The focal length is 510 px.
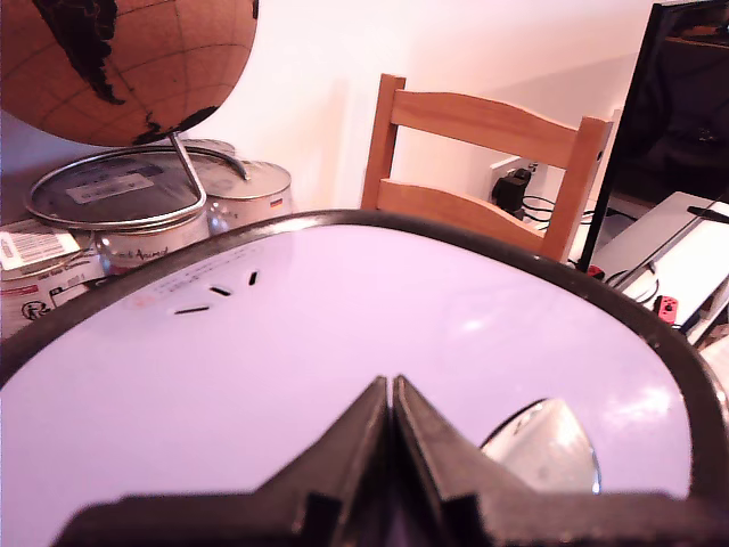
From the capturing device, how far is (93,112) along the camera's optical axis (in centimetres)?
37.7

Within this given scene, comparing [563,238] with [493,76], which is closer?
[563,238]

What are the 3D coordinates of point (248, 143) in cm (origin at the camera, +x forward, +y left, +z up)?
(70.2, 16.2, 17.5)

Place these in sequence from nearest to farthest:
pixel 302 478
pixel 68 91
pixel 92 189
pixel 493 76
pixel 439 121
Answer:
pixel 302 478, pixel 68 91, pixel 92 189, pixel 439 121, pixel 493 76

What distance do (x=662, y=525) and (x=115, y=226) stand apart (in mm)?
437

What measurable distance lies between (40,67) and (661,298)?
1118 mm

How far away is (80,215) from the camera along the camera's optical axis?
441mm

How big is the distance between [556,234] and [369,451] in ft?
1.878

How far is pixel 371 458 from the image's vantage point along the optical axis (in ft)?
0.321

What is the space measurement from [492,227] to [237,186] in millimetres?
342

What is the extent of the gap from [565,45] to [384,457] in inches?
49.49

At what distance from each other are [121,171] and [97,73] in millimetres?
196

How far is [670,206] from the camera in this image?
4.805ft

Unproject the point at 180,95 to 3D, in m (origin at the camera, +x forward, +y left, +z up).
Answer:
(0.394, 0.142, 0.134)

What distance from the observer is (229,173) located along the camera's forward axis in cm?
53.0

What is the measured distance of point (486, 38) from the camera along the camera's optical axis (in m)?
0.957

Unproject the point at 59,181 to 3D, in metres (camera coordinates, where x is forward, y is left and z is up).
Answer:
(0.503, 0.299, 0.088)

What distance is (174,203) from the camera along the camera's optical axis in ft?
1.537

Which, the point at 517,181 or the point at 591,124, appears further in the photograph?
the point at 517,181

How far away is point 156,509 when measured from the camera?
0.186 ft

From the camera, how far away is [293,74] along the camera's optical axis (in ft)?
2.309

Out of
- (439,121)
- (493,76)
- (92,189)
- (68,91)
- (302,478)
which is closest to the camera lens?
(302,478)
